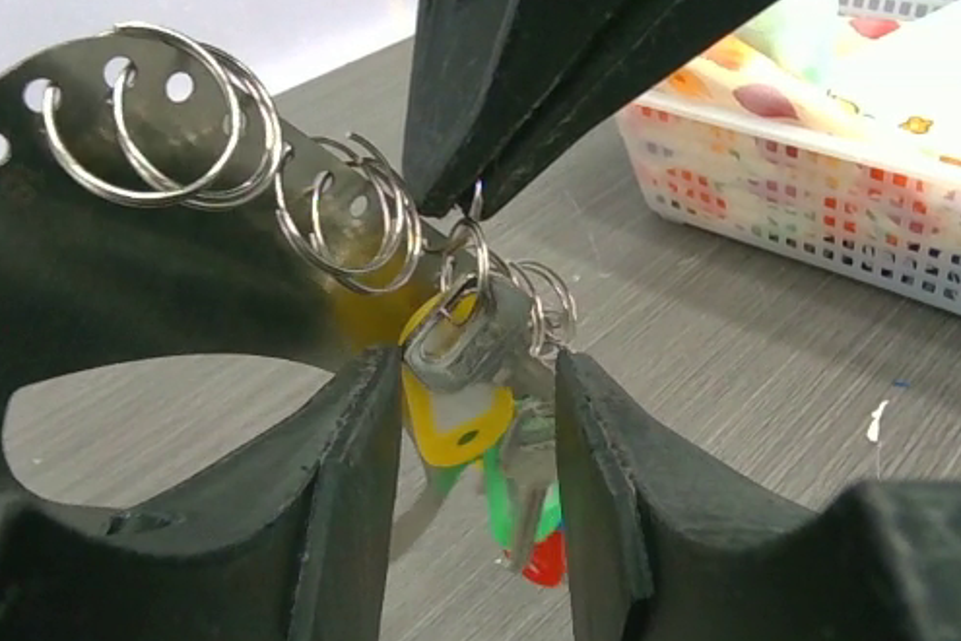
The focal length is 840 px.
Need the left-right offset of the yellow-tagged key located at (459, 418) wrt the fingertips. (Unit: cm)

left 0.4 cm

